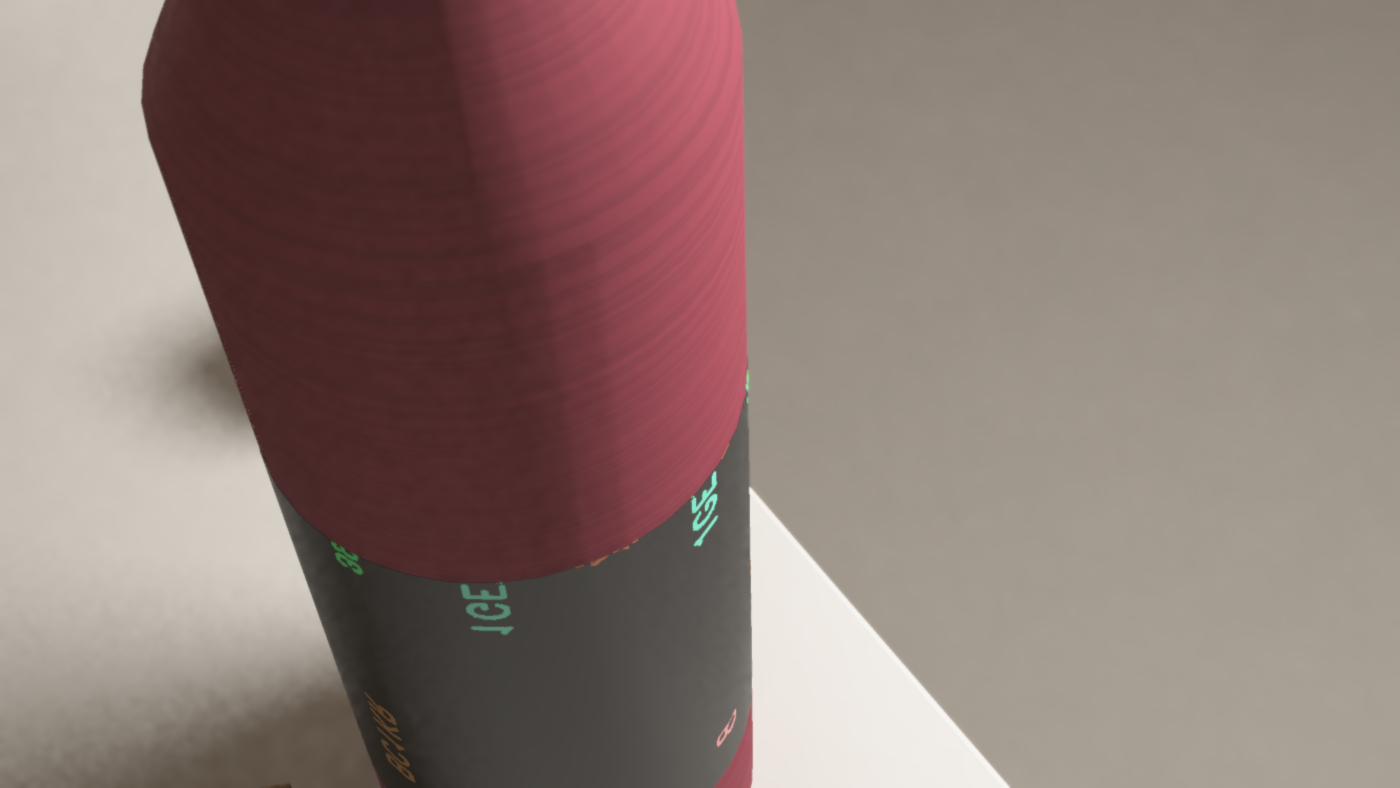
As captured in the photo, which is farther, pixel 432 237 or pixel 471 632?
pixel 471 632

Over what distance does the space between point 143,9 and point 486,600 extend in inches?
14.83

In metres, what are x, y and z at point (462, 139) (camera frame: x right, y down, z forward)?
(-0.031, -0.033, 0.258)

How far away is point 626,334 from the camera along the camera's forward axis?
11.39 inches

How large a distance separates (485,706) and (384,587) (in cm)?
3.9

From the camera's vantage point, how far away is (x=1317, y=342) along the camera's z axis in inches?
54.95

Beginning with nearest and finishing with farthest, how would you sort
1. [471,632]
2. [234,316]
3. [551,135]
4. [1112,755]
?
[551,135] < [234,316] < [471,632] < [1112,755]

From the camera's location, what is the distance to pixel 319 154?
26.0 cm

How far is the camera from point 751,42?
1.593 metres

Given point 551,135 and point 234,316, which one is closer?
point 551,135

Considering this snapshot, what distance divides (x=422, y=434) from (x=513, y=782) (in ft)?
0.382

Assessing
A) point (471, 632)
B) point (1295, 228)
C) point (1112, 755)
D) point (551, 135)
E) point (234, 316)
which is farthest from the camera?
point (1295, 228)

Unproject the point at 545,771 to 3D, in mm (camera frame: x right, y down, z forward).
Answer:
(-30, 73, 384)

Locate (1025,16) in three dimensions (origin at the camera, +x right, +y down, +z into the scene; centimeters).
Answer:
(26.2, -30.4, 160.2)

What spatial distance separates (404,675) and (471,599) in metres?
0.038

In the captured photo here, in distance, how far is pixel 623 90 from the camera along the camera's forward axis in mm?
266

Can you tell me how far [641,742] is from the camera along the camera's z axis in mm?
387

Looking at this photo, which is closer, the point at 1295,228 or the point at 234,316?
the point at 234,316

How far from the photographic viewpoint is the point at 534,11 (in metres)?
0.255

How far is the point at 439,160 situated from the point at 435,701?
0.139m

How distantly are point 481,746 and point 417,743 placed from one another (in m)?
0.016

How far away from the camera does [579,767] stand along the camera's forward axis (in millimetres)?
385

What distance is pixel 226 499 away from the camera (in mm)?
527
